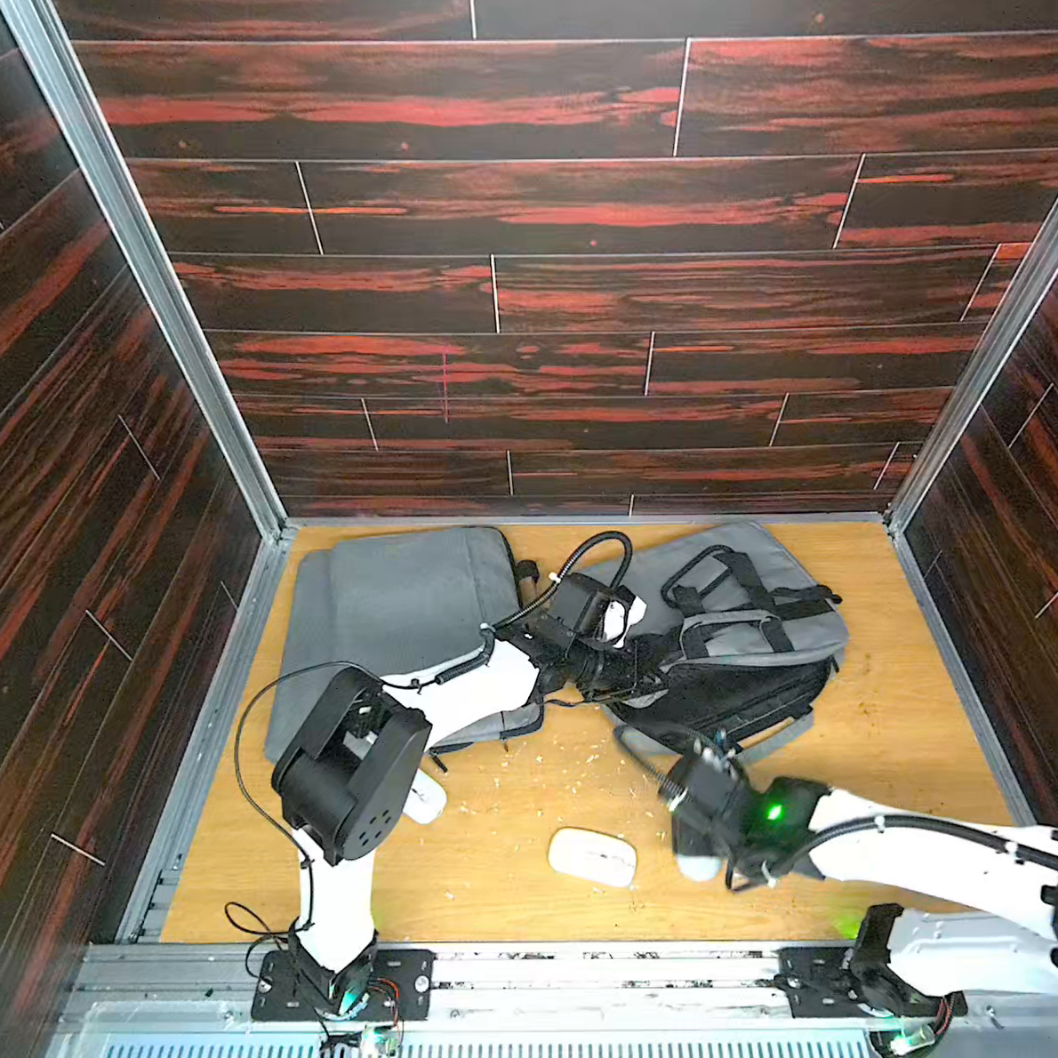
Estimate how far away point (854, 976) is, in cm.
68.3
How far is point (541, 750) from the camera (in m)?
0.935
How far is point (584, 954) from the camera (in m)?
0.780
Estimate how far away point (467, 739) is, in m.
0.911
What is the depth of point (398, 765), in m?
0.487
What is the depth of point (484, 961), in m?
0.777
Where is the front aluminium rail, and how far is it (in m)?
(733, 989), 0.763 m
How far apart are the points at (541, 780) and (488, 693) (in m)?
0.354
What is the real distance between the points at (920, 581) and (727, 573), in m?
0.410
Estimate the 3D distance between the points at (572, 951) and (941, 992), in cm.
38.7
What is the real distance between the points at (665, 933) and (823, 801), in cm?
33.0
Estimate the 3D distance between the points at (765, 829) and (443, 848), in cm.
43.7
